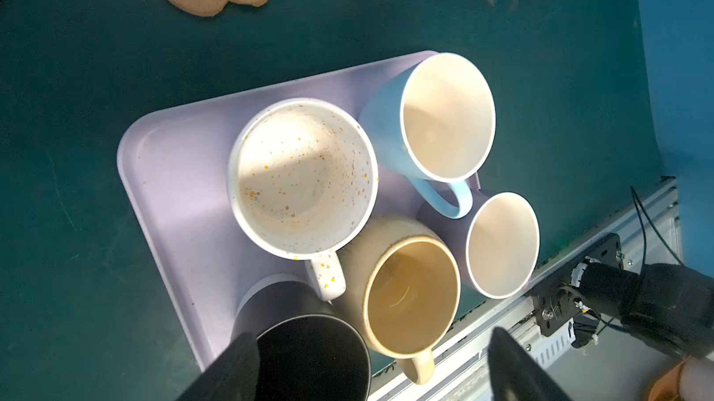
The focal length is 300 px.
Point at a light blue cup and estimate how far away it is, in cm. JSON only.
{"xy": [427, 120], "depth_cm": 27.2}
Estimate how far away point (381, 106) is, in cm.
22.0
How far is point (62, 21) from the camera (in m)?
0.194
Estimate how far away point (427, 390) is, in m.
0.331
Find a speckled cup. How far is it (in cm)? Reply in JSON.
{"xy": [303, 167], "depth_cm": 25.6}
